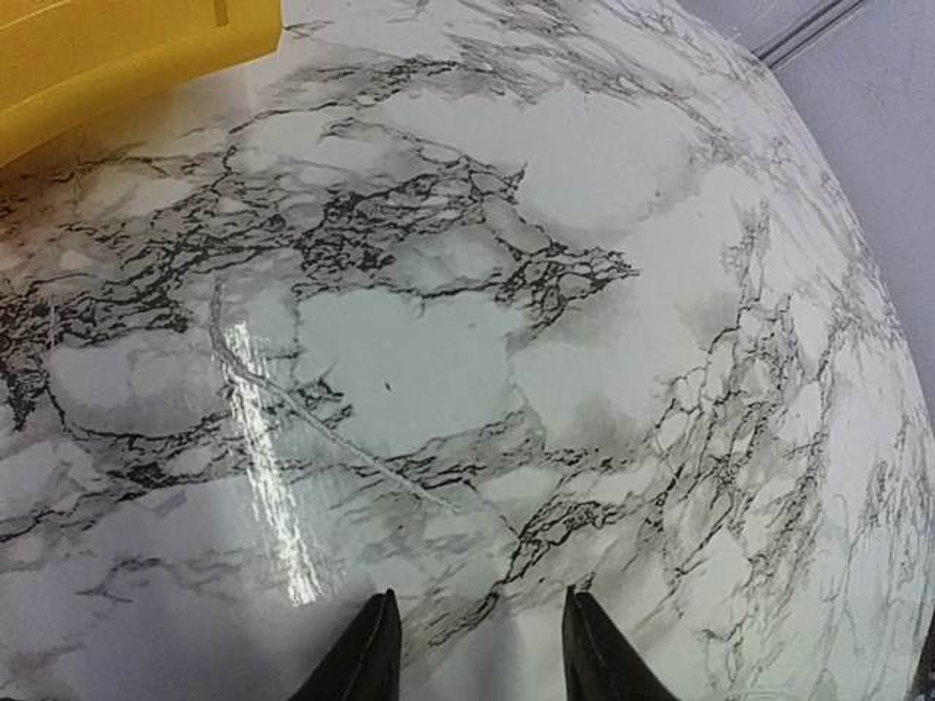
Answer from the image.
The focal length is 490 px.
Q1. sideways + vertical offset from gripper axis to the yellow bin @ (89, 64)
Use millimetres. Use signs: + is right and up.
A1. [-77, 113]

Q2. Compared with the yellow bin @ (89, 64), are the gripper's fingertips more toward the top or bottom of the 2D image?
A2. bottom

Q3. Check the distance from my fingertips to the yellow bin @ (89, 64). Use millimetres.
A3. 138

